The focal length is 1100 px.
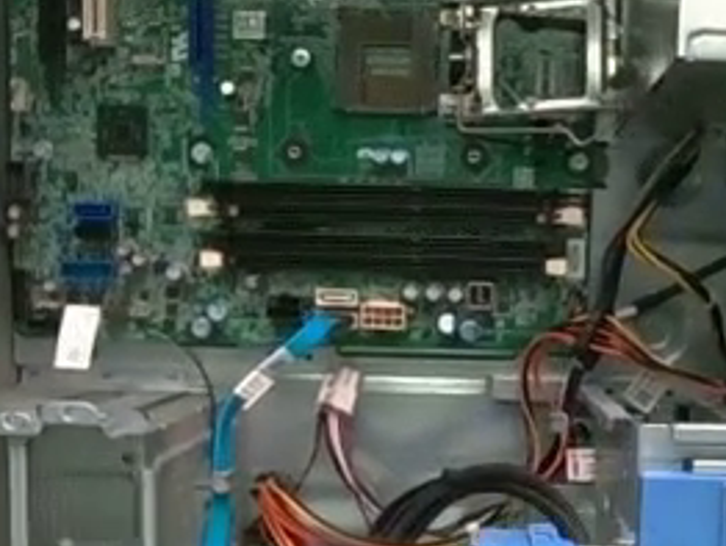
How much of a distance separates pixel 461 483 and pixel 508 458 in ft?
0.213

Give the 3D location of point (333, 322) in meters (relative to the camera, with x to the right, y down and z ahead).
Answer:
(-0.011, 0.020, 0.436)

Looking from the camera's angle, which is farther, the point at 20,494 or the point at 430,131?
the point at 430,131

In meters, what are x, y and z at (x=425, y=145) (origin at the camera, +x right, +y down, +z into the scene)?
(0.027, -0.052, 0.471)

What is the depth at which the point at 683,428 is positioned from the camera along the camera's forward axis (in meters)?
0.309

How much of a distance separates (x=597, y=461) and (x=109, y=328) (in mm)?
216

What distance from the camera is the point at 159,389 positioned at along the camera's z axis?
486 mm

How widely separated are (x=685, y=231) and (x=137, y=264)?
9.17 inches

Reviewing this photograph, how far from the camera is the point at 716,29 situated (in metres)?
0.317

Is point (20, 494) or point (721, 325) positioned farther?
point (721, 325)

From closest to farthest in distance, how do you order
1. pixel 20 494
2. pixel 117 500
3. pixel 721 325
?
pixel 20 494 → pixel 721 325 → pixel 117 500

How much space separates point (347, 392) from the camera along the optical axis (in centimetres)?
47.0

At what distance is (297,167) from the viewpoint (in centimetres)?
47.6

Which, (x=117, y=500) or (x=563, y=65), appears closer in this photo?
(x=563, y=65)

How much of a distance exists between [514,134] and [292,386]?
14.4 cm

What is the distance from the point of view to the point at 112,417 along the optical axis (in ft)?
1.126

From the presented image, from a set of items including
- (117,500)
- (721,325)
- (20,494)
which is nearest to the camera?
(20,494)

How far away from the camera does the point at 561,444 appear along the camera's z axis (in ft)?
1.434

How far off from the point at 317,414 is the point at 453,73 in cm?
15.6

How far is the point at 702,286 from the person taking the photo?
1.518 feet

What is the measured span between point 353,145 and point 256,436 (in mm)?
131

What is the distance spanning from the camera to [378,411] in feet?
1.580

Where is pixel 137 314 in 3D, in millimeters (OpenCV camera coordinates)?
(-95, 19, 481)
